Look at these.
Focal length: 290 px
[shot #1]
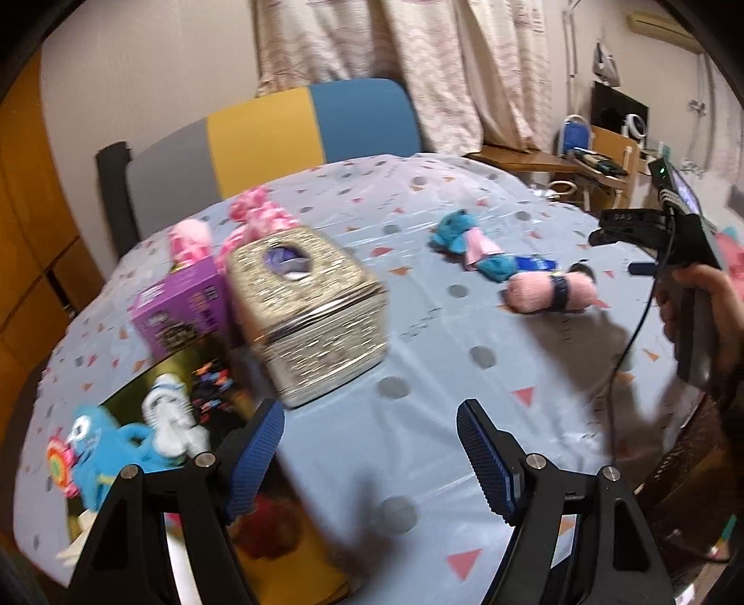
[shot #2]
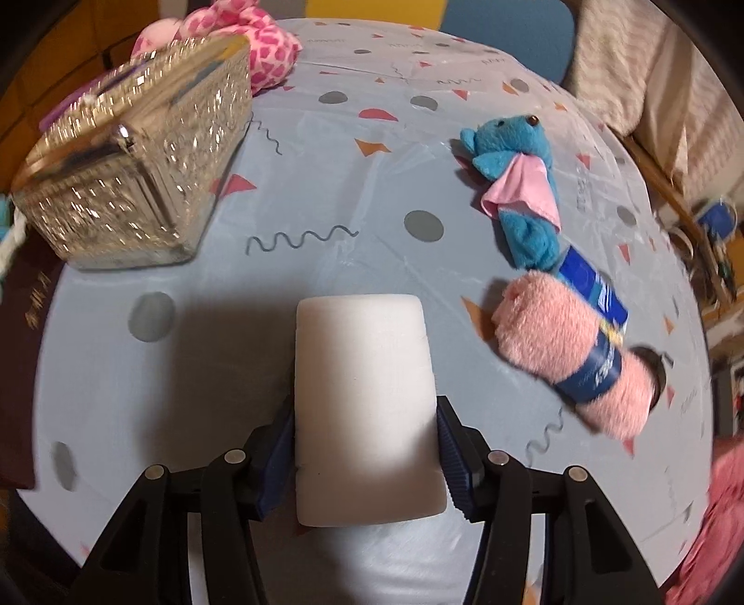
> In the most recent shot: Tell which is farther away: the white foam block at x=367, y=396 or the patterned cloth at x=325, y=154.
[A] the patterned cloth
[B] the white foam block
[A]
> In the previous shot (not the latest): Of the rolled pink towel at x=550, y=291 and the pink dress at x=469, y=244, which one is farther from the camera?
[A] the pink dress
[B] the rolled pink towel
[A]
